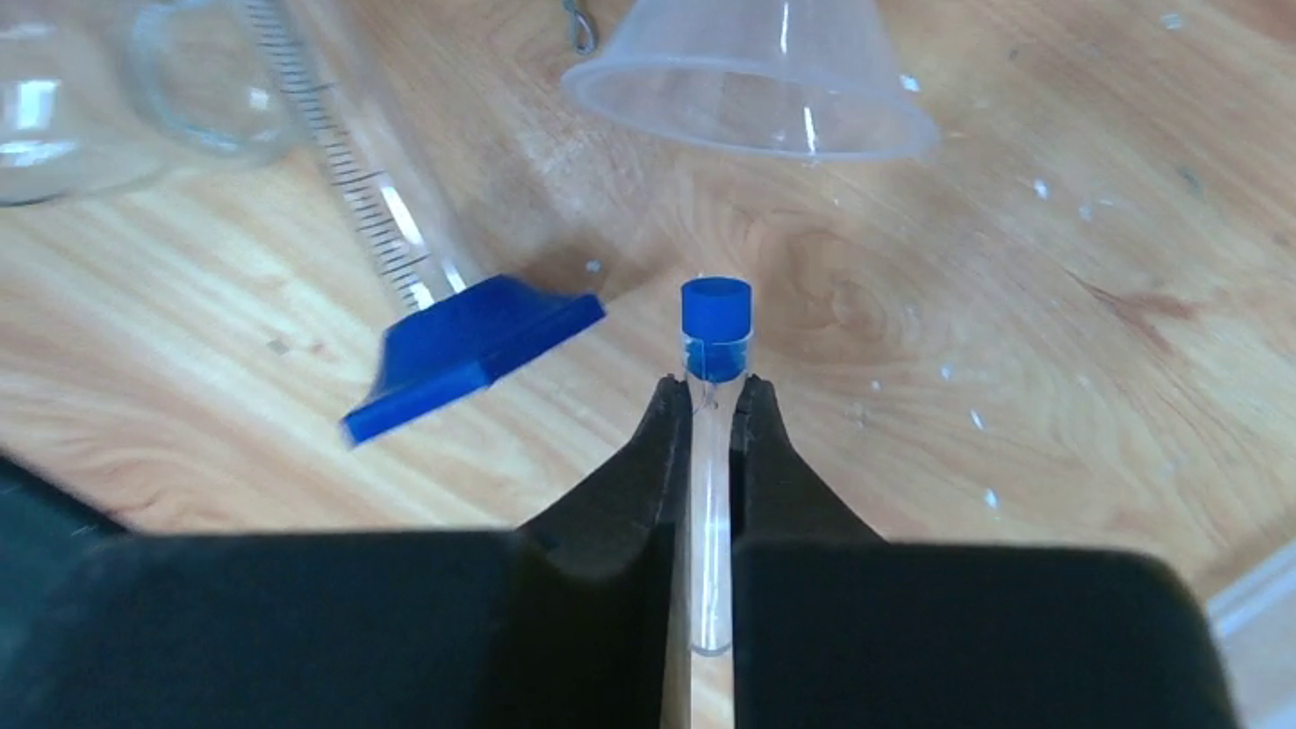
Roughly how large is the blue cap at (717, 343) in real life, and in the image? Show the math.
True size: about 1.8 cm
Edge pixels: (717, 277), (717, 381)
Apparent size = 381 - 277 = 104 px
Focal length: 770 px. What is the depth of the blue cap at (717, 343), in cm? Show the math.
Distance from the camera = focal length * true size / apparent size = 770 * 1.8 / 104 = 13.3 cm
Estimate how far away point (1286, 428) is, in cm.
17.3
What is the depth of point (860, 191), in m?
0.167
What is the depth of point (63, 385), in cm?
19.9
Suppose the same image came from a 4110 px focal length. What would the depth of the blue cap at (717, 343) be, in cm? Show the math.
Distance from the camera = focal length * true size / apparent size = 4110 * 1.8 / 104 = 71.1 cm
